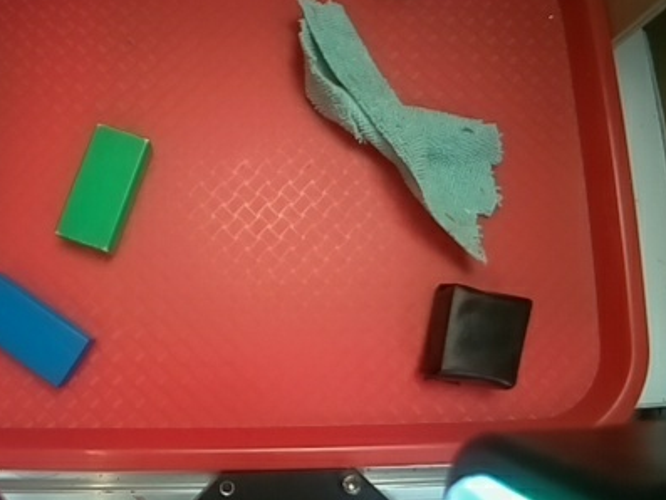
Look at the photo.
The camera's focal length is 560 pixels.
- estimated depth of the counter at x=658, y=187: 33cm
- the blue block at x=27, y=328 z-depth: 25cm
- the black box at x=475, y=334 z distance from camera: 28cm
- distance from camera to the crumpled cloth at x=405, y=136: 29cm
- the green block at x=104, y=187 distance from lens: 26cm
